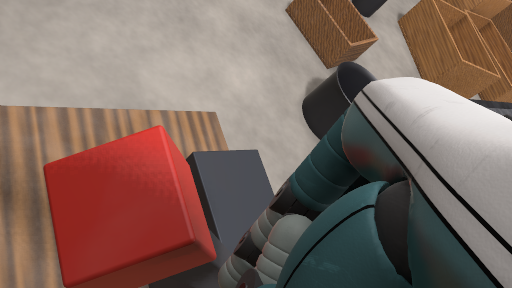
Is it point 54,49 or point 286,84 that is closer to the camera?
point 54,49

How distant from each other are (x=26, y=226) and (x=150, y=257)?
42.7cm

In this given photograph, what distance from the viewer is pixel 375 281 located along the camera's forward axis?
8.5cm

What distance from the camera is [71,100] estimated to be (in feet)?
5.04

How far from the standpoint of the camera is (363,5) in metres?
3.08

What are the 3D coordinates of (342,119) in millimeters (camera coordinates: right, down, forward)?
(27, -8, 144)

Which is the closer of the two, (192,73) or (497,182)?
(497,182)

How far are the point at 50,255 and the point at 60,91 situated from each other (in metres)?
1.13

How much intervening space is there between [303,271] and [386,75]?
2.94 metres

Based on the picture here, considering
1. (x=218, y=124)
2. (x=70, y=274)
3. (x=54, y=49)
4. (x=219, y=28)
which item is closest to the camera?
(x=70, y=274)

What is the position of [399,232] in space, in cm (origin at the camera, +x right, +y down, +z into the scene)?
(2.6, 1.6, 8.4)

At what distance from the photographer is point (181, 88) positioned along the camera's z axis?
1.85 meters

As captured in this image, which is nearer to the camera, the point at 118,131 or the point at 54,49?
the point at 118,131

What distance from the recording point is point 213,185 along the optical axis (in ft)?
1.57

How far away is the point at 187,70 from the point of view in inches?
75.49

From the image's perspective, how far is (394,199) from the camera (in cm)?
8.8

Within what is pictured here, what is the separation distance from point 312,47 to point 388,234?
2544 millimetres

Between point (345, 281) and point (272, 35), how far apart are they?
2.39 meters

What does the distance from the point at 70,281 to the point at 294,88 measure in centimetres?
214.5

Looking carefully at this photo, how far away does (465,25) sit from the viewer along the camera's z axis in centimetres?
343.7

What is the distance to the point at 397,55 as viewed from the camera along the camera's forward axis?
10.252 ft

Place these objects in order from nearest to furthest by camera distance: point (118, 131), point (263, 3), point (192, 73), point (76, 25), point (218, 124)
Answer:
point (118, 131), point (218, 124), point (76, 25), point (192, 73), point (263, 3)

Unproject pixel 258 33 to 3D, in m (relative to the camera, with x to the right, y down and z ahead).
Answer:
(0.013, -0.562, 2.339)
